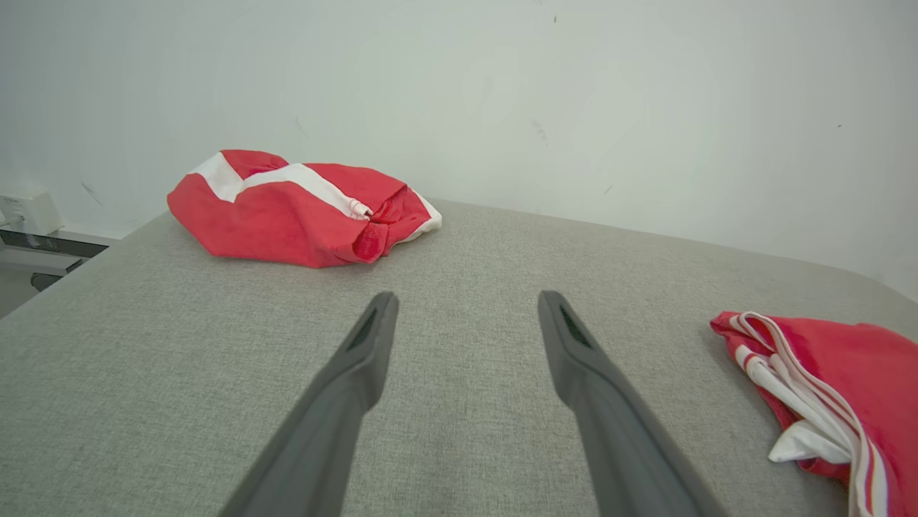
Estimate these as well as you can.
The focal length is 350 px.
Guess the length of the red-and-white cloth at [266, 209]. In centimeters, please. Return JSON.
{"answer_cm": 24.8}
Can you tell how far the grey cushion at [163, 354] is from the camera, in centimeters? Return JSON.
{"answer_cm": 20.0}
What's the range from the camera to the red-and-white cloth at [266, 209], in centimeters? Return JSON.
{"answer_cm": 28.1}
